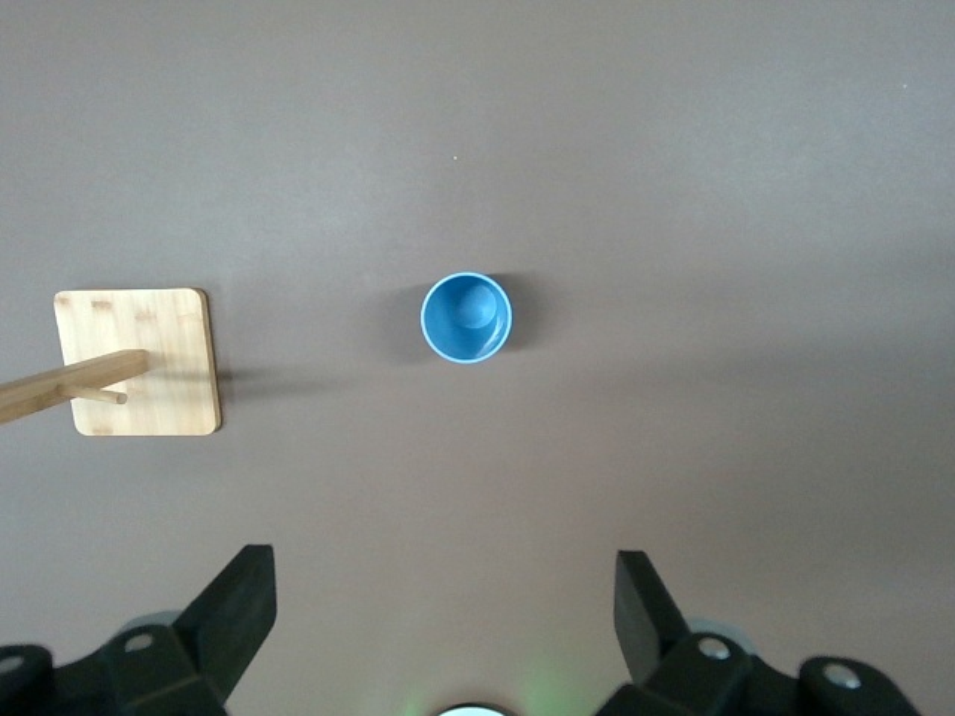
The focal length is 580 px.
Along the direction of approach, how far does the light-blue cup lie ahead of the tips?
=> 17 inches
